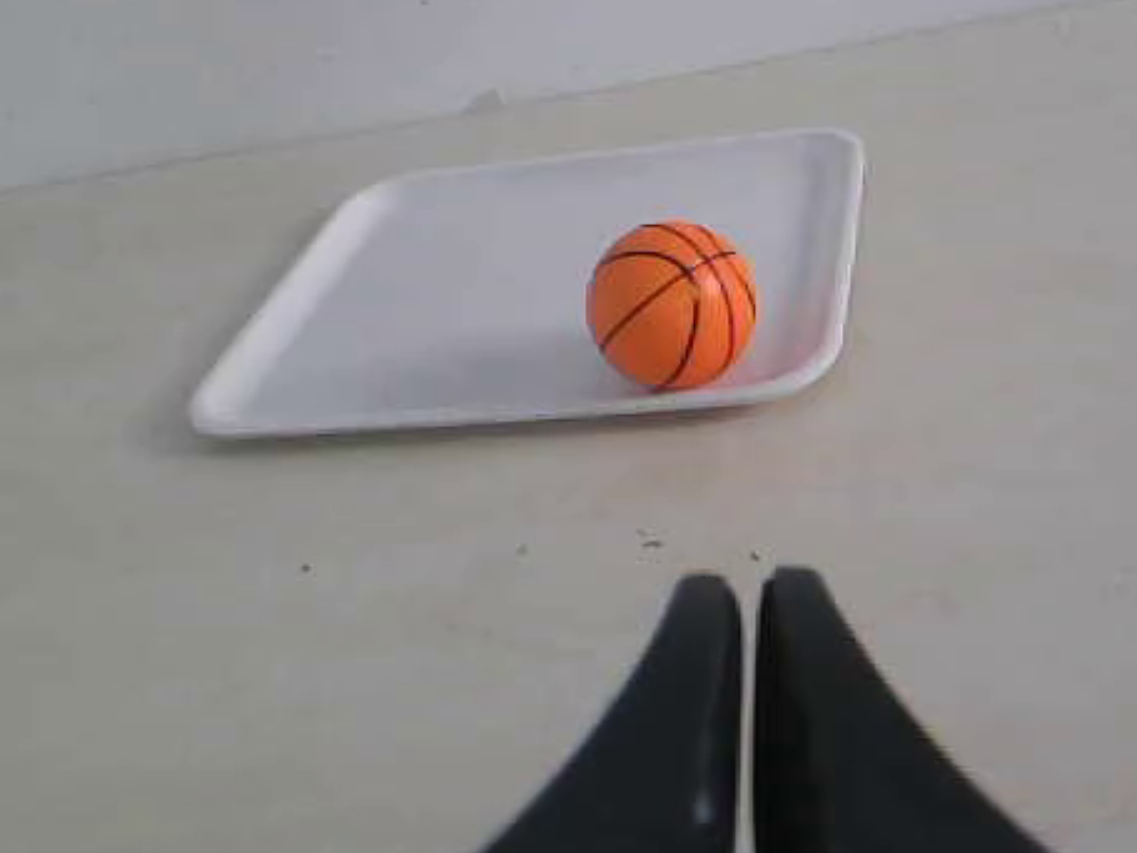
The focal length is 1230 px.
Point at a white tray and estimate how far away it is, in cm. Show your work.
Position in the image: (432, 283)
Edge pixels: (246, 325), (853, 258)
Size in the image = √((853 - 246)² + (325 - 258)²) = 611 px
Physical size ≈ 26.4 cm
Distance = focal length · physical size / size in the image = 1230 · 26.4 / 611 = 53.1 cm
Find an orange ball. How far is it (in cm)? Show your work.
Position in the image: (671, 305)
Edge pixels: (587, 305), (756, 305)
Size in the image = 756 - 587 = 169 px
Physical size ≈ 5.9 cm
Distance = focal length · physical size / size in the image = 1230 · 5.9 / 169 = 42.9 cm
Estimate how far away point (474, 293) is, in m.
0.534
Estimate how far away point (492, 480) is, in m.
0.430
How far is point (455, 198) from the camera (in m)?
0.614
